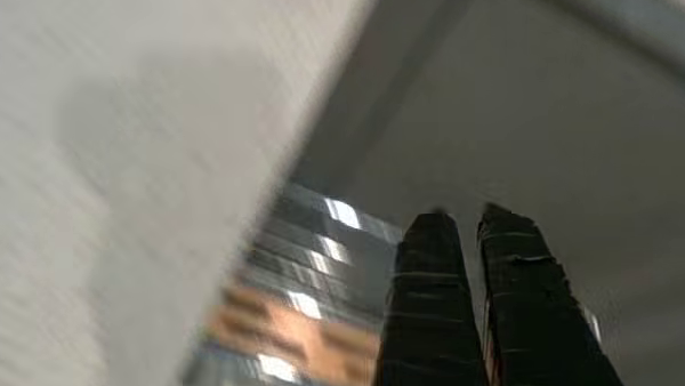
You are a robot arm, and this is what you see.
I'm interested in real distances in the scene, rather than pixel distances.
The vector from the spot at (x=125, y=346) to the spot at (x=144, y=33) has a length of 4.6in.
The vector from the spot at (x=24, y=138) to the spot at (x=138, y=230) has a length of 1.9in.
The vector from the spot at (x=193, y=49) to the spot at (x=78, y=249) has a length of 3.5in.
In this image, the depth of the spot at (x=144, y=33) is roughly 11.4in.
From where the picture was taken, the spot at (x=158, y=256) is about 10.2in away.
Relative to the camera, the spot at (x=193, y=49) sits at a depth of 11.5in.
From the viewpoint of this photo, the spot at (x=24, y=138) is 10.4in away.
Looking through the camera, the spot at (x=125, y=346) is about 9.7in away.
